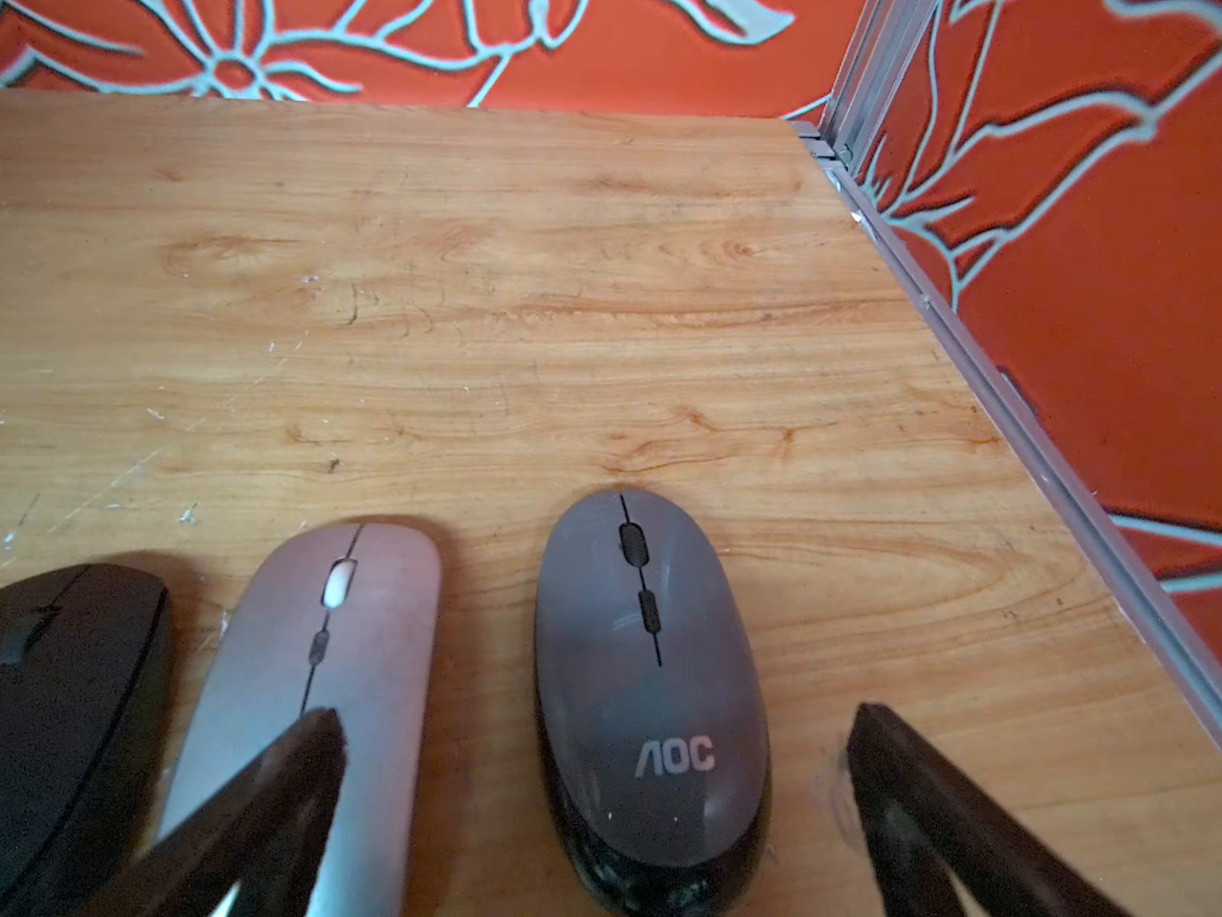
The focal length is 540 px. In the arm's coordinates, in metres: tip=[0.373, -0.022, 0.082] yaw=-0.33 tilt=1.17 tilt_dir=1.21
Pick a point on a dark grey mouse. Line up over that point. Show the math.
Dark grey mouse: pixel (651, 678)
Going straight down, the gripper lands at: (589, 783)
Error right in the picture ~ 0.016 m
Error up in the picture ~ 0.022 m
Picture right, in the arm's axes = (cos(yaw), sin(yaw)) = (cos(-0.33), sin(-0.33)) = (0.946, -0.324)
Picture up, in the arm's axes = (-sin(yaw), cos(yaw)) = (0.324, 0.946)
Move = error right * picture right + error up * picture up = 0.016 * (0.946, -0.324) + 0.022 * (0.324, 0.946) = (0.022, 0.016) m
Target = tip + move = (0.373, -0.022) + (0.022, 0.016) = (0.395, -0.006) m
Length of the move = sqrt(0.022**2 + 0.016**2) = 0.027 m
Lined up before the move (within 0.02 m)? 0.027 >= 0.02, so no
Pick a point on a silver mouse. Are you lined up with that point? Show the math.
Silver mouse: pixel (337, 627)
Going straight down, the gripper lands at: (589, 783)
Error right in the picture ~ -0.070 m
Error up in the picture ~ 0.033 m
Picture right, in the arm's axes = (cos(yaw), sin(yaw)) = (cos(-0.33), sin(-0.33)) = (0.946, -0.324)
Picture up, in the arm's axes = (-sin(yaw), cos(yaw)) = (0.324, 0.946)
Move = error right * picture right + error up * picture up = -0.070 * (0.946, -0.324) + 0.033 * (0.324, 0.946) = (-0.056, 0.054) m
Target = tip + move = (0.373, -0.022) + (-0.056, 0.054) = (0.317, 0.032) m
Length of the move = sqrt((-0.056)**2 + 0.054**2) = 0.078 m
Lined up (within 0.02 m)? 0.078 >= 0.02, so no
